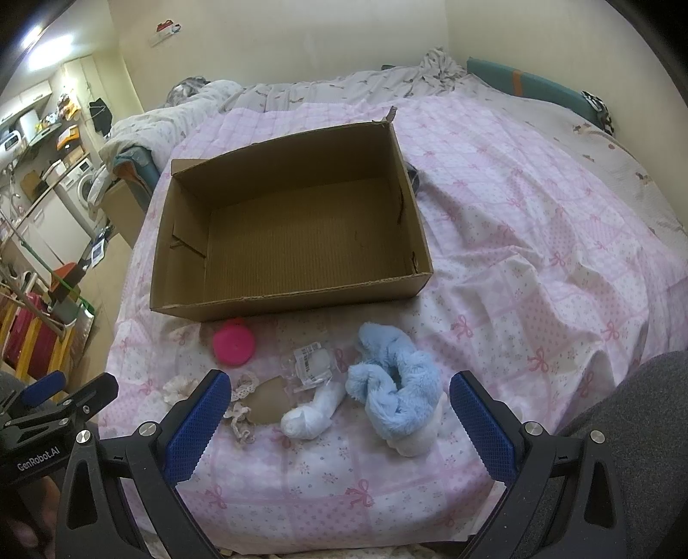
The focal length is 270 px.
Input: For a grab at the centre of this view, which way would the grab be too far relative to the pink round toy, right or left?
Output: Right.
Input: Does the right half of the photo contain more or less of the pink round toy than the left half?
Output: Less.
